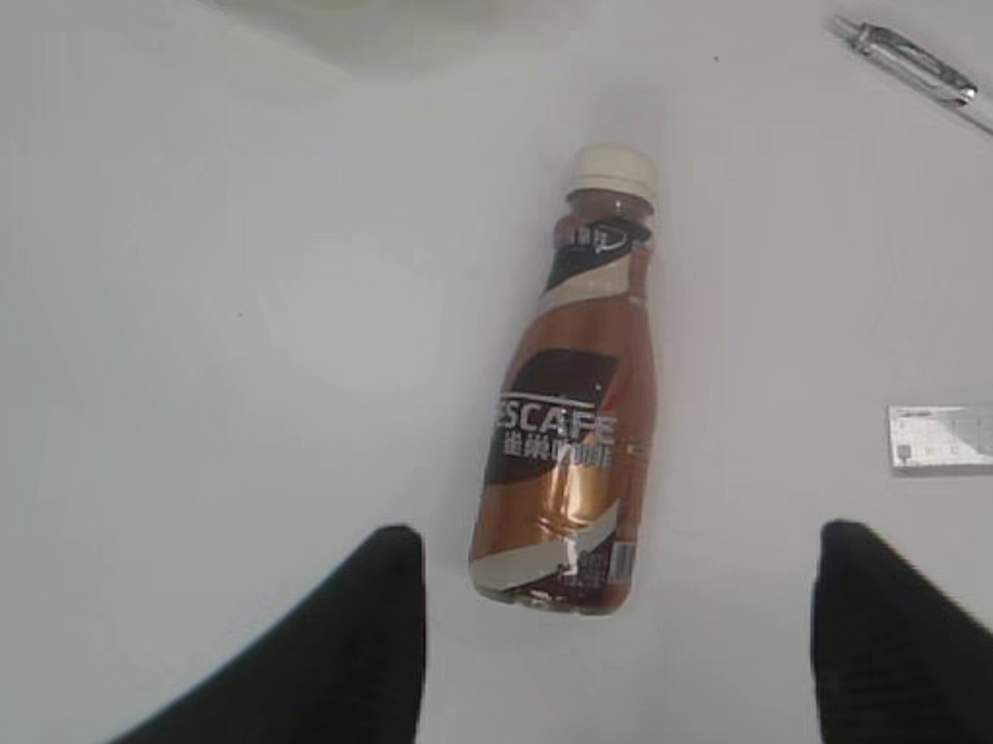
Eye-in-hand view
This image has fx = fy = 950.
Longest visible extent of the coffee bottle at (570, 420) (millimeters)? 161 mm.
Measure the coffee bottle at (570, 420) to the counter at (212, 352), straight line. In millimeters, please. 148 mm.
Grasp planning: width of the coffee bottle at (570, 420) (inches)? 2.0 in.
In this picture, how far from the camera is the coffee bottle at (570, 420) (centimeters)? 31.6 cm.
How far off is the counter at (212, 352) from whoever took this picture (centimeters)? 36.6 cm.
